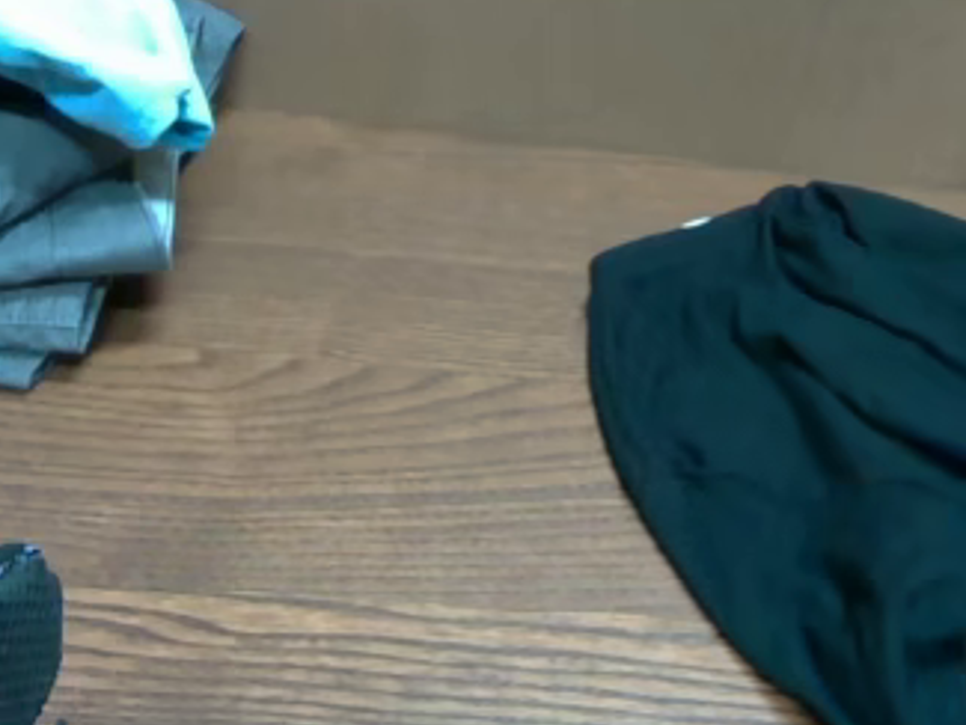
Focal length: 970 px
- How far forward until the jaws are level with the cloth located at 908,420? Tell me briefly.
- Something like 251 mm.
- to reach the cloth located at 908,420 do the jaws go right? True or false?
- True
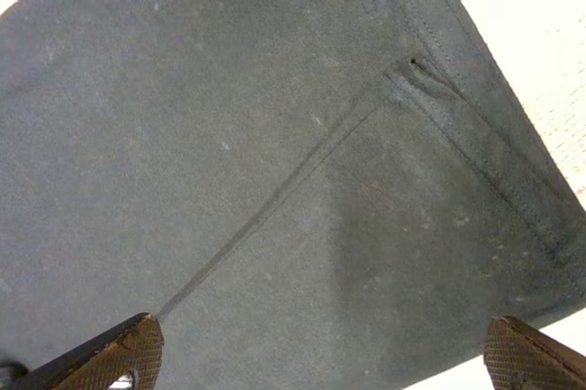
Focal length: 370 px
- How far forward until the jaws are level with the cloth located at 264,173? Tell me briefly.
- Something like 129 mm.
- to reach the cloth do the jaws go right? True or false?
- False
